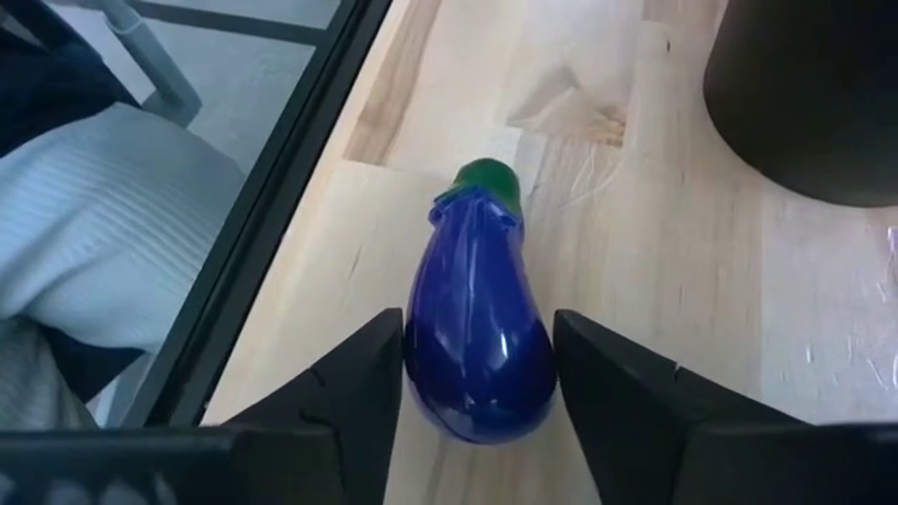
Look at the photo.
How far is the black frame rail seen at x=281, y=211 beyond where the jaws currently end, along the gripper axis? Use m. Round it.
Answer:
0.05m.
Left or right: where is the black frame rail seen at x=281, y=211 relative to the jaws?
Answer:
Left.
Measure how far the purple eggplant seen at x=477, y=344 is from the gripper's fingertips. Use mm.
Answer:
15mm.
